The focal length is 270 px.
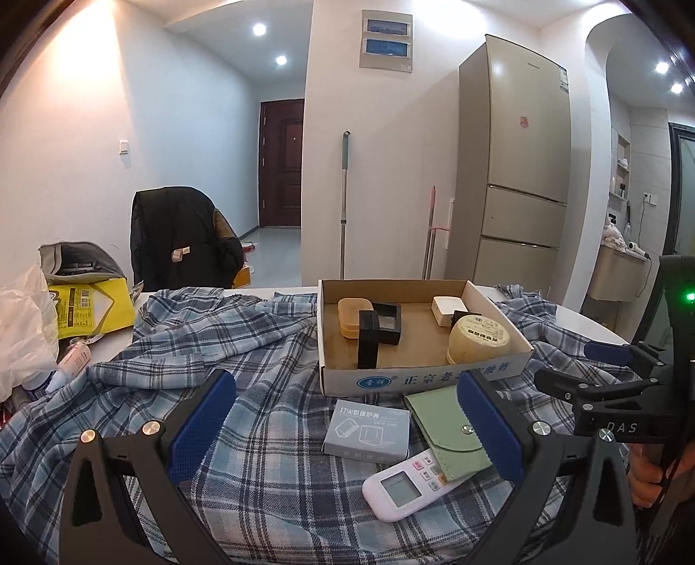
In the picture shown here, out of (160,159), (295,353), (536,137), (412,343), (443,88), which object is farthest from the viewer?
(160,159)

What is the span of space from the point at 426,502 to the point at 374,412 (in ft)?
0.289

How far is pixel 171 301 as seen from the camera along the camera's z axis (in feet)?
1.179

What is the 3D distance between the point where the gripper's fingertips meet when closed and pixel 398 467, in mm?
101

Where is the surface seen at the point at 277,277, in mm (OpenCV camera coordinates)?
(-650, -149, 2421)

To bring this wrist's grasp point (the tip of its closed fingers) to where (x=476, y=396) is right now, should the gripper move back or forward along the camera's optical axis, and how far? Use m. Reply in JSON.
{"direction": "back", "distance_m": 0.043}

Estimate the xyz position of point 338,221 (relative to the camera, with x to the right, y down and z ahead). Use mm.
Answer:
(-56, -441, 1594)

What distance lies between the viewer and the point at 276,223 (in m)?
4.223

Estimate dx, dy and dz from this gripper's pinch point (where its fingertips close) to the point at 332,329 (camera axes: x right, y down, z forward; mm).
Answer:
(-19, 11, 209)

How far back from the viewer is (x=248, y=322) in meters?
0.337

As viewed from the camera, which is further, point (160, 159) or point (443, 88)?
point (160, 159)

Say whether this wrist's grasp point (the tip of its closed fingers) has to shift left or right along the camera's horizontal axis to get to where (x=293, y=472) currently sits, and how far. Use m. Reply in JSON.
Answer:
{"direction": "left", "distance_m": 0.041}

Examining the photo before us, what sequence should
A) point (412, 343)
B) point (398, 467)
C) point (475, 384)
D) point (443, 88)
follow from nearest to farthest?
point (475, 384), point (398, 467), point (412, 343), point (443, 88)

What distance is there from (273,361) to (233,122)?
364.6 centimetres

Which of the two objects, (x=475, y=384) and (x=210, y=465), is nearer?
(x=475, y=384)

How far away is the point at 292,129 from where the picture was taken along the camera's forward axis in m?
3.555

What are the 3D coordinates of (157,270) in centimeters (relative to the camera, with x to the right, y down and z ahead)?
(-99.9, -12.1, 114.0)

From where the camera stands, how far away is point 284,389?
0.240m

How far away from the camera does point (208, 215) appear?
3.942 ft

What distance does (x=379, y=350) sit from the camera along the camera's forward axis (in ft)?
1.018

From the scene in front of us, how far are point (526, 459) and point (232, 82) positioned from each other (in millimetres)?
3916

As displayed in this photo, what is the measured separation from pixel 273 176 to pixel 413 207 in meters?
3.152

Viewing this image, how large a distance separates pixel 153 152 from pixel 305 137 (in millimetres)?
1297

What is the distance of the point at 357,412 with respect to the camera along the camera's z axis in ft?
0.667

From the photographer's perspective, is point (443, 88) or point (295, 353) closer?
point (295, 353)

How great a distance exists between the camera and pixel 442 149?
4.532 feet

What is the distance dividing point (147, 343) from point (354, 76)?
5.545ft
